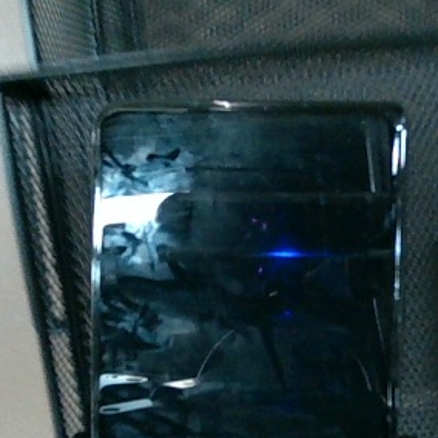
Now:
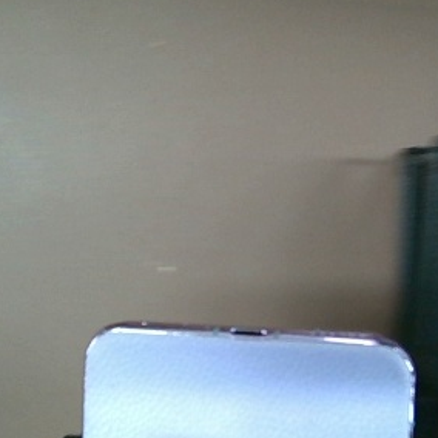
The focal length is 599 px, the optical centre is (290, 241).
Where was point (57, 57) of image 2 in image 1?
out of view
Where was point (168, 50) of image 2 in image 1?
out of view
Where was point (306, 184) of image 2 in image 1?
out of view
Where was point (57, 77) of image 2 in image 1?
out of view
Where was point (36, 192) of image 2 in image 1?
out of view
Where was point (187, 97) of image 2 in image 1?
out of view
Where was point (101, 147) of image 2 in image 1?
out of view
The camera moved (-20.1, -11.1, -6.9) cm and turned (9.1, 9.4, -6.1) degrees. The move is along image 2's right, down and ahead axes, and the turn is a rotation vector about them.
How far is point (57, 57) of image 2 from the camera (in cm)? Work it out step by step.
Same point in image 1: out of view, so can't triangulate
Depth by eye ≈ 36.5 cm
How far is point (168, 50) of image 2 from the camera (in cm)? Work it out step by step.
Same point in image 1: out of view, so can't triangulate
Depth by eye ≈ 37.3 cm
